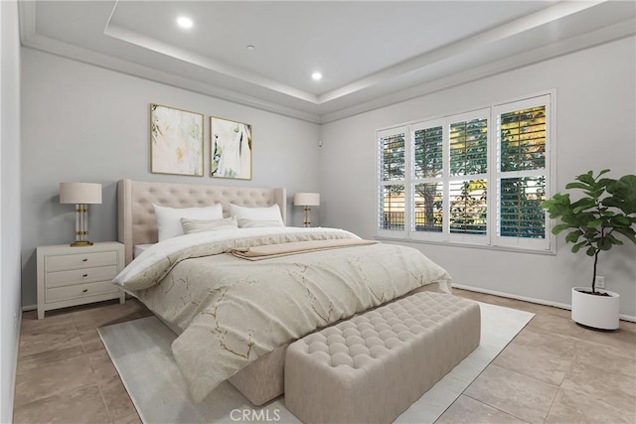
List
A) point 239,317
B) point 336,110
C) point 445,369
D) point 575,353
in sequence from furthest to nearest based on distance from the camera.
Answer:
1. point 336,110
2. point 575,353
3. point 445,369
4. point 239,317

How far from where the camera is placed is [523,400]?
164 cm

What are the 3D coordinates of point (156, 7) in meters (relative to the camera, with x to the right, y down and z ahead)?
(-1.43, -1.82, 2.76)

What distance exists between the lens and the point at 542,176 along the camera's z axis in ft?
10.7

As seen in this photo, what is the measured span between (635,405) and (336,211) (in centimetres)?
417

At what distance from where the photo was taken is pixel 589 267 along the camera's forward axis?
2.98 meters

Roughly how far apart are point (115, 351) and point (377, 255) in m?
2.00

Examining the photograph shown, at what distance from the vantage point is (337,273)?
6.54 ft

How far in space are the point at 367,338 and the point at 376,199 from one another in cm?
340

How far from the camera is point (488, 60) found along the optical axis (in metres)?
3.46

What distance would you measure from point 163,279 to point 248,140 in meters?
2.89

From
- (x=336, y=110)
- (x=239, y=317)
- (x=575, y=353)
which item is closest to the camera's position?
(x=239, y=317)

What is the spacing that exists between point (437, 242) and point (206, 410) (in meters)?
3.39

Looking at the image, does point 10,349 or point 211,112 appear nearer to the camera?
point 10,349

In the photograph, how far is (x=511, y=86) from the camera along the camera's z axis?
11.4ft

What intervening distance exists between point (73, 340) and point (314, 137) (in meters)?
4.40

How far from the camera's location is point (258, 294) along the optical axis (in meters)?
1.63

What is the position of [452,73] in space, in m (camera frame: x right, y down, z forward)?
(1.65, -1.69, 3.81)

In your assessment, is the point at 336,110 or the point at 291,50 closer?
the point at 291,50

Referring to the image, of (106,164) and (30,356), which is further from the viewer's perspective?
(106,164)

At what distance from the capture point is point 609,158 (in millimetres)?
2877

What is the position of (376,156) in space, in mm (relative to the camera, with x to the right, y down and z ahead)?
(898, -859, 4801)

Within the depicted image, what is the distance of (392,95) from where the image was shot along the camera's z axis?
4516 millimetres
